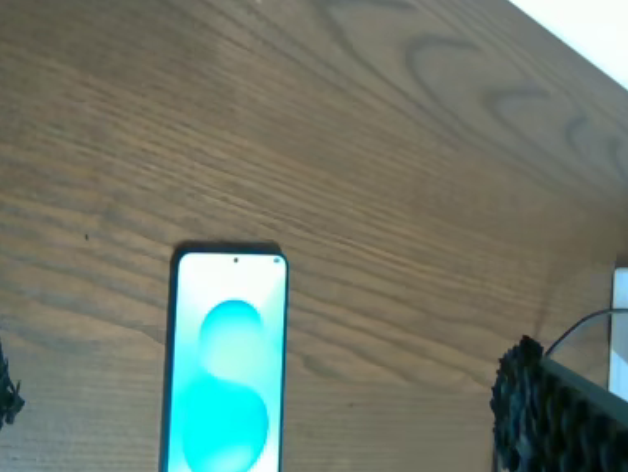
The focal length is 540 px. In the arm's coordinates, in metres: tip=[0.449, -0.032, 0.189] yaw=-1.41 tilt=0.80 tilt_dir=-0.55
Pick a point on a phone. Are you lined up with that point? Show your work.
Phone: pixel (226, 317)
Spot straight below the gripper: (23, 297)
Gap right in the picture ~ 0.107 m
Gap up in the picture ~ -0.015 m
Picture right, in the arm's axes = (cos(yaw), sin(yaw)) = (cos(-1.41), sin(-1.41)) = (0.160, -0.987)
Picture up, in the arm's axes = (-sin(yaw), cos(yaw)) = (0.987, 0.160)
Move = gap right * picture right + gap up * picture up = 0.107 * (0.160, -0.987) + (-0.015) * (0.987, 0.160) = (0.002, -0.108) m
Goal = tip + move = (0.449, -0.032) + (0.002, -0.108) = (0.451, -0.140) m
Distance to move = sqrt(0.002**2 + (-0.108)**2) = 0.108 m
Lined up (within 0.02 m)? 0.108 >= 0.02, so no
